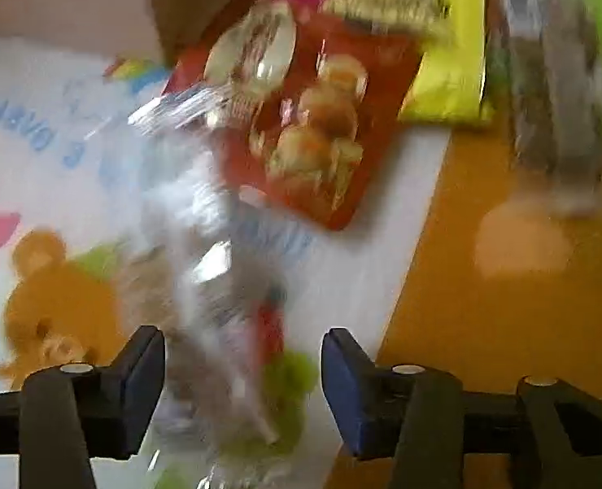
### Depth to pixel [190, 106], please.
Approx. 185 mm

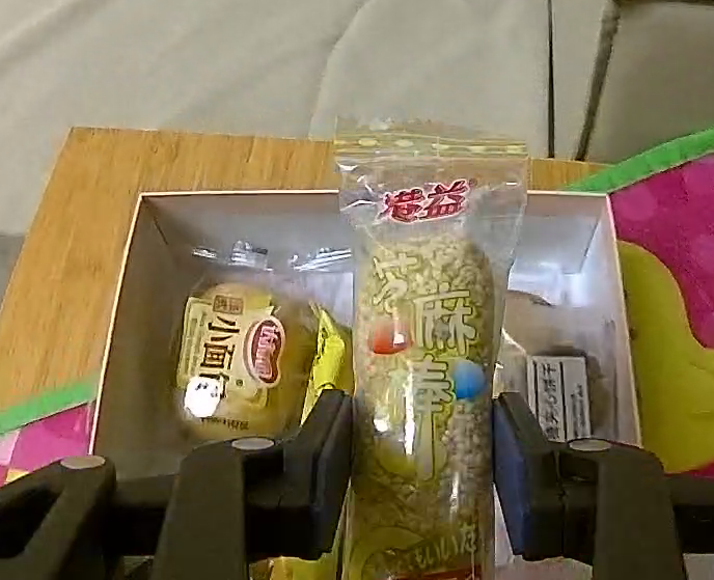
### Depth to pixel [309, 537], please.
Approx. 96 mm

